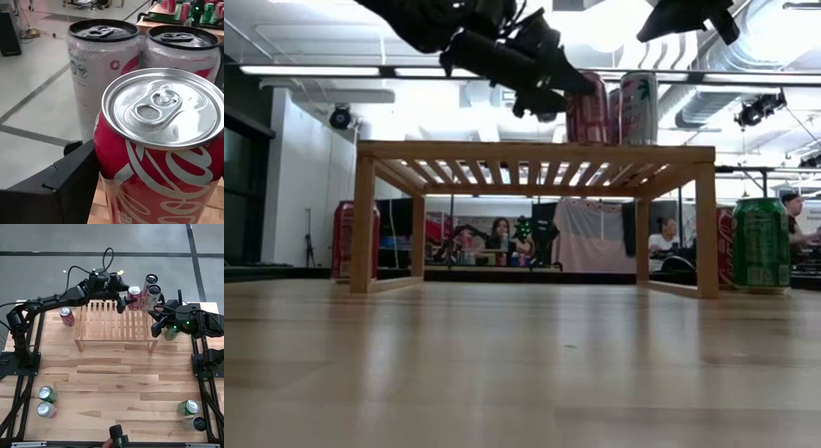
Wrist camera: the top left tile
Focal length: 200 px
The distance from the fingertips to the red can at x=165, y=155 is 34 millimetres.
